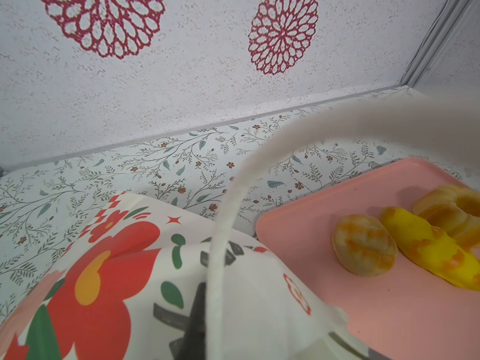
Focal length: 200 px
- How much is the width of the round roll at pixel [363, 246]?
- 7.3 cm
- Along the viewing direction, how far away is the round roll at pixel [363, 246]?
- 26.6 cm
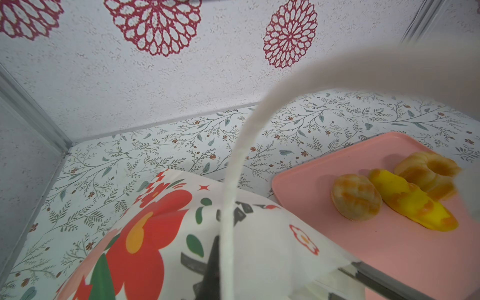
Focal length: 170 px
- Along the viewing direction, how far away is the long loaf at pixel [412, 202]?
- 28.8 cm
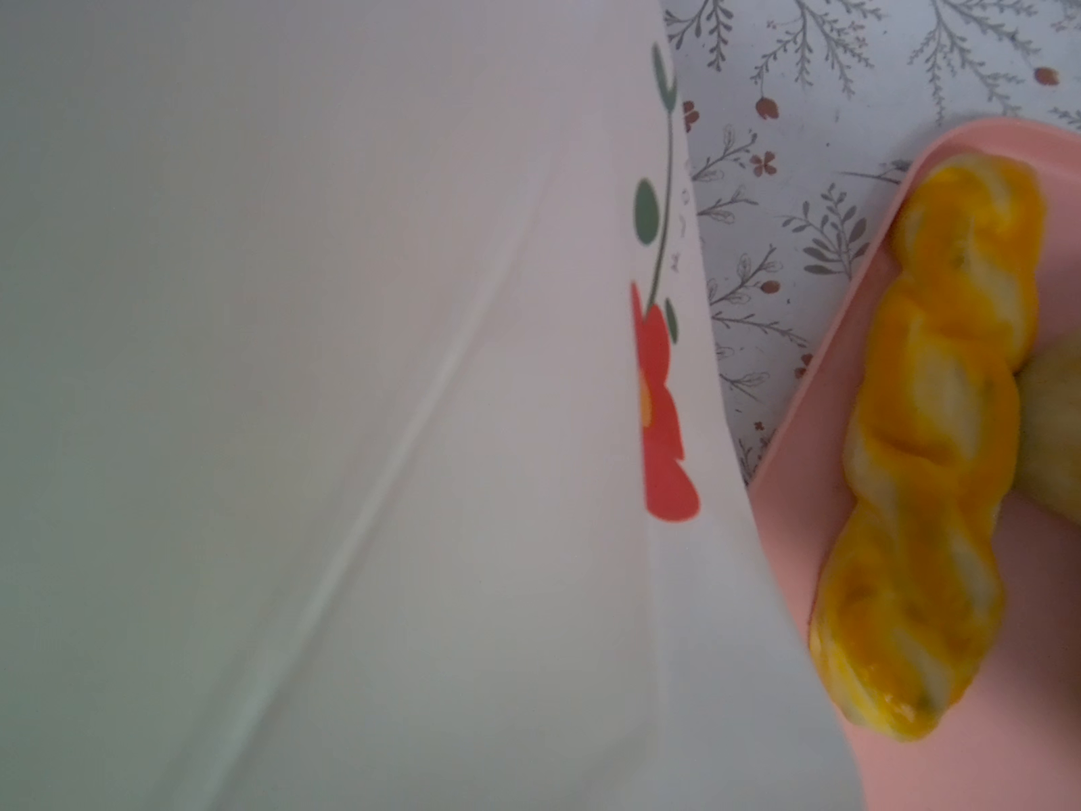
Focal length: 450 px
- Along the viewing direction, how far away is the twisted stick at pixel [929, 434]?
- 16.2 cm
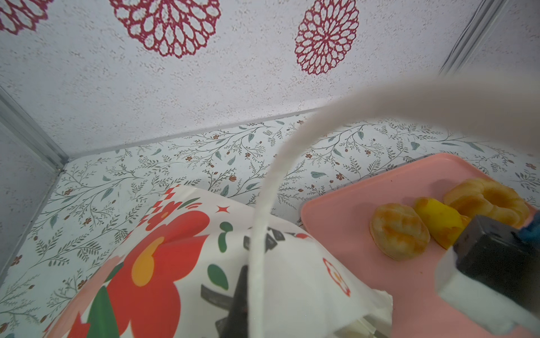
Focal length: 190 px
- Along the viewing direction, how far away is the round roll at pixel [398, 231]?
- 27.5 cm
